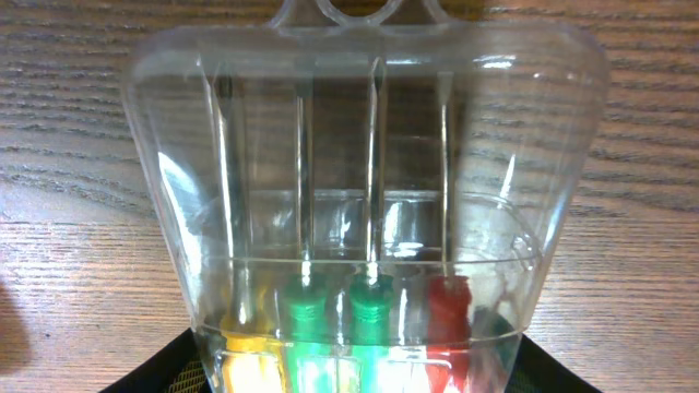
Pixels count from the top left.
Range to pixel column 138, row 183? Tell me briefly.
Close to 96 mm.
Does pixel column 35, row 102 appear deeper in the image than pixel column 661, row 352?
no
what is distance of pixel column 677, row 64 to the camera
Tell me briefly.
Pixel column 677, row 64 sits about 80 mm away.
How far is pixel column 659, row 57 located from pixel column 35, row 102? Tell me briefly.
They're about 147 mm apart.
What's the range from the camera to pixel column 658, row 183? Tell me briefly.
The camera is 94 mm from pixel column 658, row 183.
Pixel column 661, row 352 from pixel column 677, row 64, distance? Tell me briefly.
It's about 103 mm.
